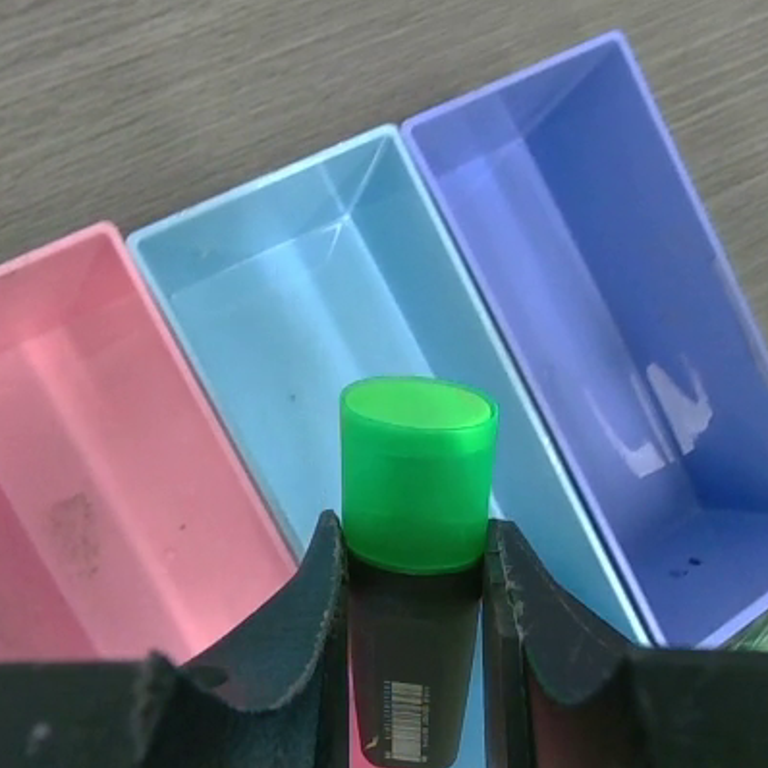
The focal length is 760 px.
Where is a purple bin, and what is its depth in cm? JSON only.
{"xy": [568, 201], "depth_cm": 27.2}
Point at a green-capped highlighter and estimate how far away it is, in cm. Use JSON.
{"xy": [417, 435], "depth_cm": 11.3}
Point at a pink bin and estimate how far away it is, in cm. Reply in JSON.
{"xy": [31, 435], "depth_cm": 23.5}
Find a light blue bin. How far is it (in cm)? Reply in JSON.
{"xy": [315, 278], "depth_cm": 25.6}
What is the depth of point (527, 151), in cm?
27.7
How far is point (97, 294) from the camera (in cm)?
22.3
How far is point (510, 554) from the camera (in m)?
0.122
